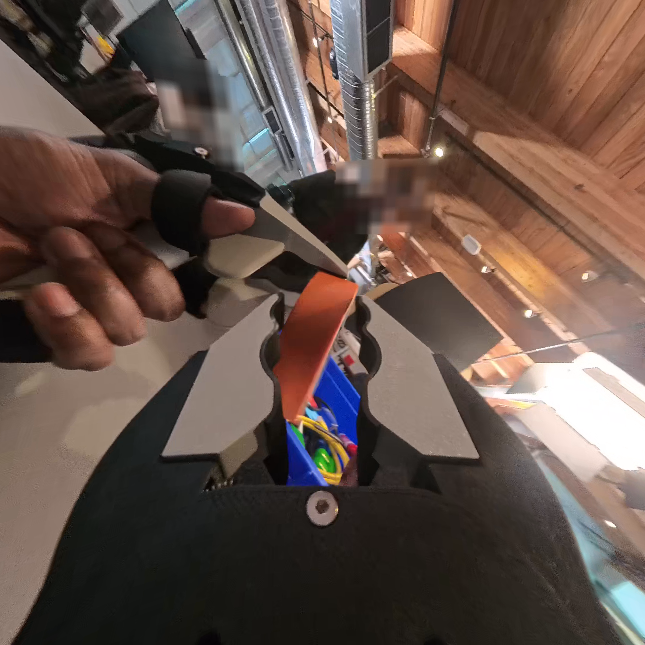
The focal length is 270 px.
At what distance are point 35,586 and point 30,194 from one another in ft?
0.498

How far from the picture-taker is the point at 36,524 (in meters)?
0.115

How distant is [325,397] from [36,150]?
1.647ft

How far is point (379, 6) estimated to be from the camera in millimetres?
2090

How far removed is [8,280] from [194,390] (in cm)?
10.4

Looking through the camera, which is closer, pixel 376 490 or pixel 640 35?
pixel 376 490

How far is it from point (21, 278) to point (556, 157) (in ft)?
10.594

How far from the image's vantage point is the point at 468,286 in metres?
4.546

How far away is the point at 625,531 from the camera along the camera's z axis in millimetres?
4242

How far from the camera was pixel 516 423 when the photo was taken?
485.3 centimetres

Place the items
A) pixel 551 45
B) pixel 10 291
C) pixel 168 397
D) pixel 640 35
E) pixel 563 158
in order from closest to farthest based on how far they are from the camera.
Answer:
1. pixel 168 397
2. pixel 10 291
3. pixel 640 35
4. pixel 551 45
5. pixel 563 158

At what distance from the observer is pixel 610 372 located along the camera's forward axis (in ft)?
1.514

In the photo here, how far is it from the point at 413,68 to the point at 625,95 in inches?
68.71

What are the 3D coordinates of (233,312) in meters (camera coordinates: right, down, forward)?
(-0.054, -0.006, 0.165)

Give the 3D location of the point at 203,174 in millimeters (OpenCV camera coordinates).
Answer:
(-58, -72, 132)

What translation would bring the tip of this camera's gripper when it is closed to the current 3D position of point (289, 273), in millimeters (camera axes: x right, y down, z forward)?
(-22, -19, 32)

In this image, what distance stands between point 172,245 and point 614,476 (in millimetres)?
892

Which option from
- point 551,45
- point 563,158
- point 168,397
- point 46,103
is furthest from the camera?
point 563,158

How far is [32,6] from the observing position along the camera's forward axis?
2444 millimetres

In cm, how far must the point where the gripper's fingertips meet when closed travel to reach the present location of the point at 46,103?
57.1

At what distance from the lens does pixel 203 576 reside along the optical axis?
1.67 inches

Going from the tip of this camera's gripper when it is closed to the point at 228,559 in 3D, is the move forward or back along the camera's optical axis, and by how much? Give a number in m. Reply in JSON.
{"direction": "back", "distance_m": 0.109}

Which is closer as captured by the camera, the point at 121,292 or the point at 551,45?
the point at 121,292

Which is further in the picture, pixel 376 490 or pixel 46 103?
pixel 46 103

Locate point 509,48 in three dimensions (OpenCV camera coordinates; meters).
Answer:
(1.489, -2.187, 2.160)

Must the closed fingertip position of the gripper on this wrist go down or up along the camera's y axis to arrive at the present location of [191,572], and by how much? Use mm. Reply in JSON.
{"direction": "down", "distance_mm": 54}

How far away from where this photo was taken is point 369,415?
0.073 metres
